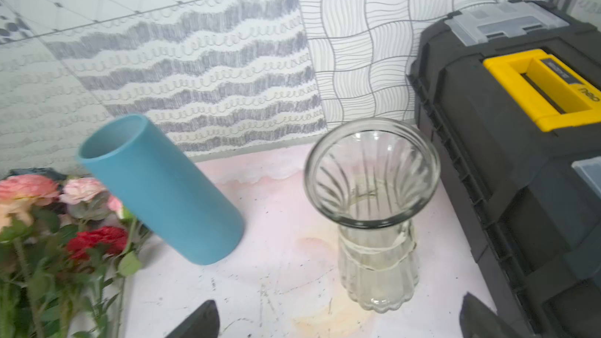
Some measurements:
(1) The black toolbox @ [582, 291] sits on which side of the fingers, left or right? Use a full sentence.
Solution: Relative to the end effector, the black toolbox @ [582, 291] falls on the right.
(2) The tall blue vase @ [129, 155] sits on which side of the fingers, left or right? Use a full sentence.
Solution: Relative to the end effector, the tall blue vase @ [129, 155] falls on the left.
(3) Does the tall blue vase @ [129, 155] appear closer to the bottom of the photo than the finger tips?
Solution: No.
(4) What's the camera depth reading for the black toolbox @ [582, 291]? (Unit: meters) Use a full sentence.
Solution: As far as I can tell, the black toolbox @ [582, 291] is 0.163 m from the camera.
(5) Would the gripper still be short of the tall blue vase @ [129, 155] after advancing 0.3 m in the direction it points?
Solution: No.
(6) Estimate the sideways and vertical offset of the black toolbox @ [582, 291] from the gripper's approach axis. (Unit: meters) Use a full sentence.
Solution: Aligning the claw with the black toolbox @ [582, 291] in gripper coordinates takes 0.161 m to the right and 0.051 m down.
